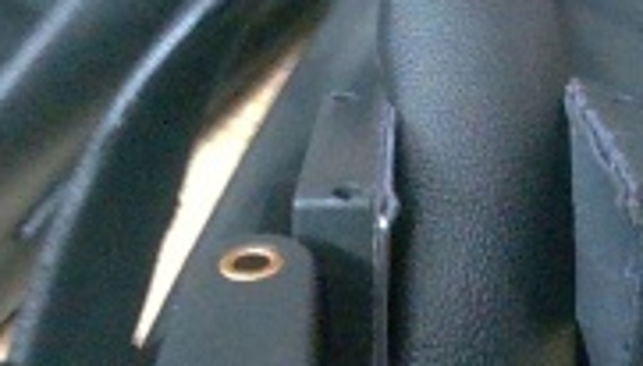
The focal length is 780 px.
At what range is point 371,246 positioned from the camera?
74mm

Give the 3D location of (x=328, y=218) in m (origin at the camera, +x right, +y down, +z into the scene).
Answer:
(0.001, 0.003, 0.075)

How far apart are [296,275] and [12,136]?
111 mm

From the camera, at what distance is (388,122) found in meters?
0.091

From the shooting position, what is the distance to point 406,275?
86 millimetres

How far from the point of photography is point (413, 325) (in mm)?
84

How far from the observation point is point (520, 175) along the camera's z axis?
0.088 metres

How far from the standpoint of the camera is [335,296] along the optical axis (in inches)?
3.01

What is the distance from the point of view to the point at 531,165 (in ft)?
0.290

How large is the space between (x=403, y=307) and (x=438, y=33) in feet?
0.110

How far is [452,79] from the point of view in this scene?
0.091 metres

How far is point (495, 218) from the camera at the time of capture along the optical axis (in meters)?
0.086

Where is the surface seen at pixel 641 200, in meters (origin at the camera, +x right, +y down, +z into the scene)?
(0.030, 0.002, 0.071)

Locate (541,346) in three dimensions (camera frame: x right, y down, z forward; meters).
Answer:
(0.024, 0.018, 0.085)
